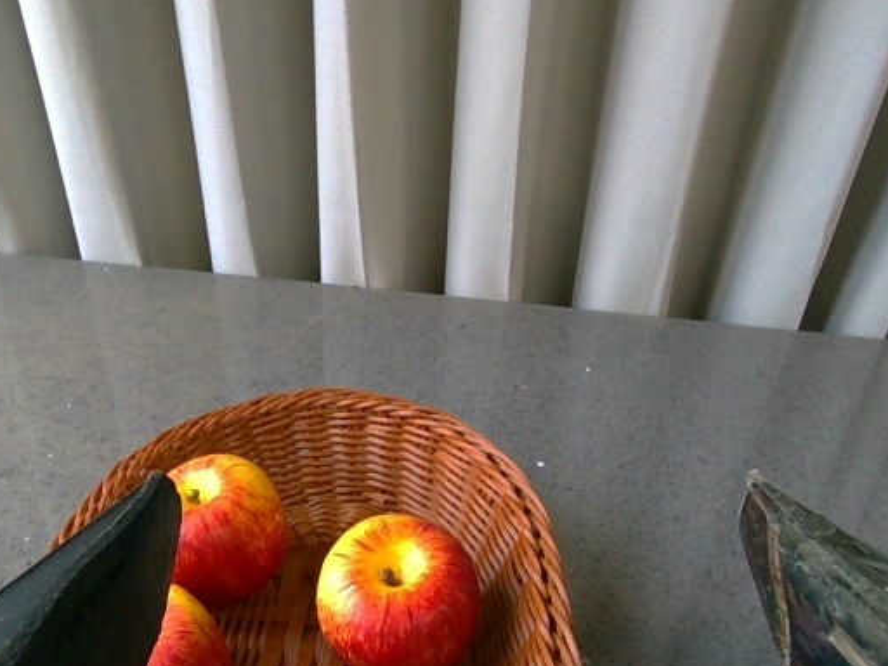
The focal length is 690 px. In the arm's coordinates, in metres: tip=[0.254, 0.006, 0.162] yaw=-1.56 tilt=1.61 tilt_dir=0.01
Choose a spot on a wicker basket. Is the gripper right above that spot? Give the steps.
Wicker basket: at (347, 455)
Spot straight below the gripper: below the picture
Gap right in the picture ≈ -0.027 m
Gap up in the picture ≈ 0.262 m
Picture right, in the arm's axes = (cos(yaw), sin(yaw)) = (cos(-1.56), sin(-1.56)) = (0.011, -1.000)
Picture up, in the arm's axes = (-sin(yaw), cos(yaw)) = (1.000, 0.011)
Move = gap right × picture right + gap up × picture up = -0.027 × (0.011, -1.000) + 0.262 × (1.000, 0.011) = (0.262, 0.030) m
Target = tip + move = (0.254, 0.006) + (0.262, 0.030) = (0.516, 0.036) m
Distance to move = √(0.262² + 0.030²) = 0.264 m
Lined up (within 0.02 m)? 0.264 ≥ 0.02, so no
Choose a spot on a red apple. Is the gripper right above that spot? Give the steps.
Red apple: at (398, 594)
Spot straight below the gripper: below the picture
Gap right in the picture ≈ -0.001 m
Gap up in the picture ≈ 0.125 m
Picture right, in the arm's axes = (cos(yaw), sin(yaw)) = (cos(-1.56), sin(-1.56)) = (0.011, -1.000)
Picture up, in the arm's axes = (-sin(yaw), cos(yaw)) = (1.000, 0.011)
Move = gap right × picture right + gap up × picture up = -0.001 × (0.011, -1.000) + 0.125 × (1.000, 0.011) = (0.125, 0.002) m
Target = tip + move = (0.254, 0.006) + (0.125, 0.002) = (0.379, 0.008) m
Distance to move = √(0.125² + 0.002²) = 0.125 m
Lined up (within 0.02 m)? 0.125 ≥ 0.02, so no
